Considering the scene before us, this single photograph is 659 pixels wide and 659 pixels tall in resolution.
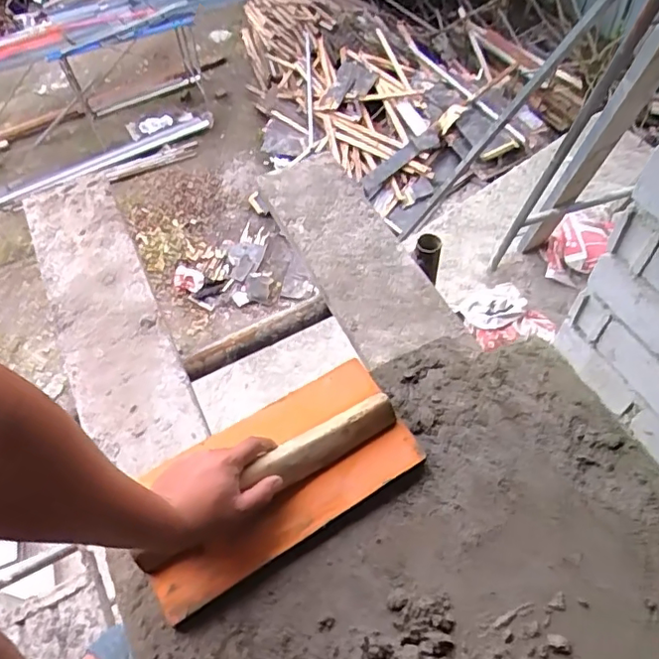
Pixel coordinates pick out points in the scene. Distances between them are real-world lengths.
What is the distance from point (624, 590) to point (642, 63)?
1.520m

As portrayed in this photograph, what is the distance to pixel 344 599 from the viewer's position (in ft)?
1.978

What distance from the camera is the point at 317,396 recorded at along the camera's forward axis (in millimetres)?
724

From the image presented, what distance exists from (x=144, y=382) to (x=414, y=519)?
1.331 feet

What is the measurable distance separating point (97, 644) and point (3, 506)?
79.0cm

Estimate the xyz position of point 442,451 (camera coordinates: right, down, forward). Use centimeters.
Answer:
(13.6, 14.7, 68.3)

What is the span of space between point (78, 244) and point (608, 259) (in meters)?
1.688

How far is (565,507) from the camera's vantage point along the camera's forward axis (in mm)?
641

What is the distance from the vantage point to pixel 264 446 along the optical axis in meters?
0.636

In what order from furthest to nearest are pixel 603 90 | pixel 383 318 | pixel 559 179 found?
pixel 559 179 → pixel 603 90 → pixel 383 318

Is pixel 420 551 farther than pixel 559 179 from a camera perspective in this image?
No

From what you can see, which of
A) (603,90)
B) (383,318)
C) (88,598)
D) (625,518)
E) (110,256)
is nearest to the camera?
(625,518)

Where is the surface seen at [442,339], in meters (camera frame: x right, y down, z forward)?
(0.156, 0.014, 0.784)

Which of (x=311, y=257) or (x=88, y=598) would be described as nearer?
(x=311, y=257)

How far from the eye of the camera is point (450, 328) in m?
0.819

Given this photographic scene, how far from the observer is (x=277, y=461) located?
0.631 metres

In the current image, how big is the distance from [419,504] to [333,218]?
0.506 meters

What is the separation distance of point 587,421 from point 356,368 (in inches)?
11.46

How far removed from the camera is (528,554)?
0.615 meters

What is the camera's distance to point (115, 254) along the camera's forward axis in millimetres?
918

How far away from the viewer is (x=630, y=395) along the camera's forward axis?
83.04 inches

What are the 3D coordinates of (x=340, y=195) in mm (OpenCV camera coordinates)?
(20, -236, 993)
